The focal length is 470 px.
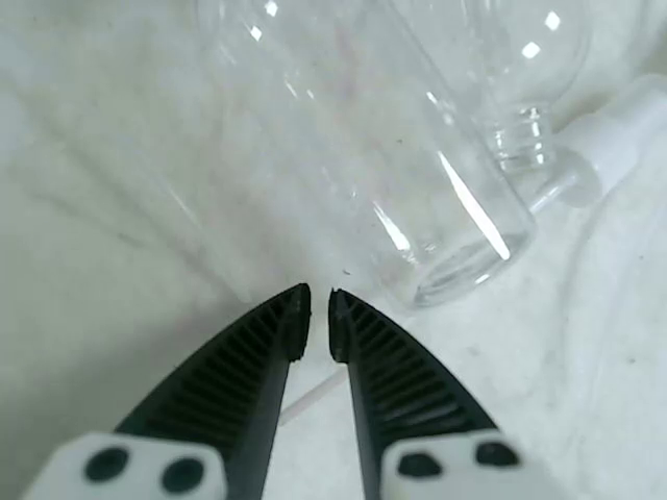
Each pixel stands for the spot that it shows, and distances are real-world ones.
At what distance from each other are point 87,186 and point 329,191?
7.7 cm

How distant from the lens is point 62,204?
0.14 metres

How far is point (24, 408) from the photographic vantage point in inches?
5.52

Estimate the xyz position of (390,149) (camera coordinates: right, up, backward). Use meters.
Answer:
(0.017, 0.037, -0.171)

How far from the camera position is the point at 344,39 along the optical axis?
16.6 centimetres

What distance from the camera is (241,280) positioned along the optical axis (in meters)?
0.16

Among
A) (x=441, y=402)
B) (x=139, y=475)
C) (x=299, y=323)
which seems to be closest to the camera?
(x=139, y=475)

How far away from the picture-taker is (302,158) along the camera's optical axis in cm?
16.4

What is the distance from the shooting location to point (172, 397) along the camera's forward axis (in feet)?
0.30

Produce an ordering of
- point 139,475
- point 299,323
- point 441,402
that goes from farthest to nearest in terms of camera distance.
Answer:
point 299,323, point 441,402, point 139,475

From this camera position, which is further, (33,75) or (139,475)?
(33,75)

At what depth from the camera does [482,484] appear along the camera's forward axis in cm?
7.1

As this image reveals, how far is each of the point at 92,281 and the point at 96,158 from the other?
3.8 centimetres

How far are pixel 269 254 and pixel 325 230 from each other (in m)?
0.02

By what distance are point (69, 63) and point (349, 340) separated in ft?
0.40

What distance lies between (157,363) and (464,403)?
0.332ft

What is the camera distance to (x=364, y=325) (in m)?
0.12

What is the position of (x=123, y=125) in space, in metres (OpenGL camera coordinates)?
(-0.069, 0.040, -0.149)

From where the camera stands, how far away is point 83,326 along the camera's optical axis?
0.477ft

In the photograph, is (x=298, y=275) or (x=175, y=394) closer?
(x=175, y=394)

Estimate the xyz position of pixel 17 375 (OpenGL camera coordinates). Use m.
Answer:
(-0.097, -0.037, -0.140)
